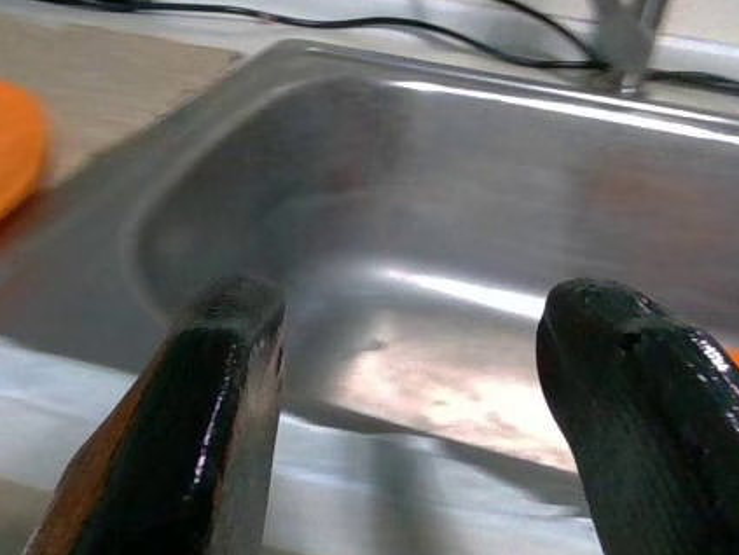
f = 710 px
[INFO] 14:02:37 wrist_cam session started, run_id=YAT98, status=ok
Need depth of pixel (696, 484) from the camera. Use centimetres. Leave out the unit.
6.4
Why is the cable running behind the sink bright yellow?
It isn't yellow; the cable behind the sink is black.
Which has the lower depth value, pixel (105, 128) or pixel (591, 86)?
pixel (105, 128)
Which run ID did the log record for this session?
YAT98
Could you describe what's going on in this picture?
Two dark, glossy gripper fingers reach in from the bottom of the view over a stainless steel sink. The sink's metal catches bright reflections, and a black cable runs along the surface behind it. Part of an orange object shows at the left edge.
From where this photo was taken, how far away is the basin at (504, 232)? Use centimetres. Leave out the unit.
55.8
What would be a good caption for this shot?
A robot gripper with dark fingers hovers over a shiny metal sink.
